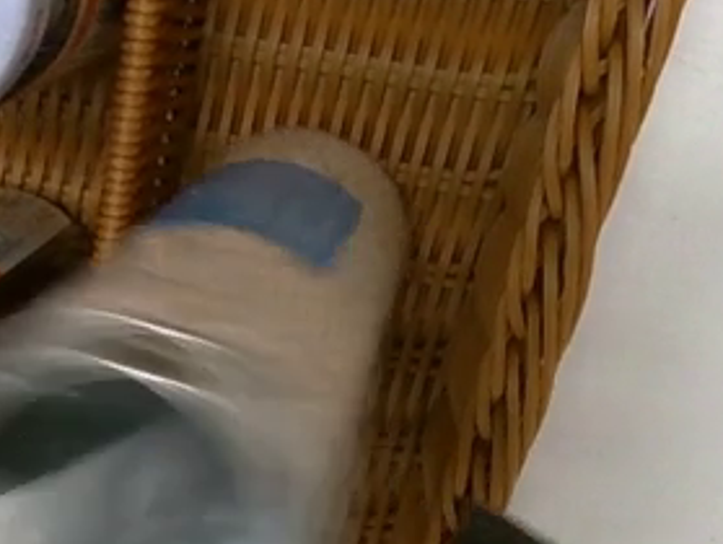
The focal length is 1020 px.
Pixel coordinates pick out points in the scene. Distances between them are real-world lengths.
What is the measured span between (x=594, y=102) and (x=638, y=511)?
14.5 cm

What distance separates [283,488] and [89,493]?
1.14 inches

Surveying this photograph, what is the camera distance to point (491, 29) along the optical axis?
0.265 meters

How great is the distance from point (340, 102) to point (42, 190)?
0.290ft

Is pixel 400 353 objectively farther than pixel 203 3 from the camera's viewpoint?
Yes

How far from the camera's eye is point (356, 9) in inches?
10.47

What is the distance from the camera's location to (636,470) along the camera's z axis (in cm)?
30.6

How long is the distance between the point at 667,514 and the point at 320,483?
193 millimetres

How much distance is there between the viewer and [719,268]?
0.937ft

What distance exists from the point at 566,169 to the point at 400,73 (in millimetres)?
65

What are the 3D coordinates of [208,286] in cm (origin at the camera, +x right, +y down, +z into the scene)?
(-2.5, 0.2, 16.5)

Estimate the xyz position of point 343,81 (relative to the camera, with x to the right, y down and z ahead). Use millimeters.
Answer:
(-6, -49, 273)

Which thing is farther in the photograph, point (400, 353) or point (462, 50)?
point (400, 353)

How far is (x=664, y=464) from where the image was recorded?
304 millimetres

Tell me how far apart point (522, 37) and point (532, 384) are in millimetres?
87

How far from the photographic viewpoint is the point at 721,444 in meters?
0.301

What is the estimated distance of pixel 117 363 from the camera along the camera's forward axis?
0.144m

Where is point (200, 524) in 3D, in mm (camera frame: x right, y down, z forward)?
(-23, 36, 141)

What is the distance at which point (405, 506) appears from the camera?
0.961 feet

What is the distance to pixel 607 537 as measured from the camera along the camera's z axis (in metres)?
0.313
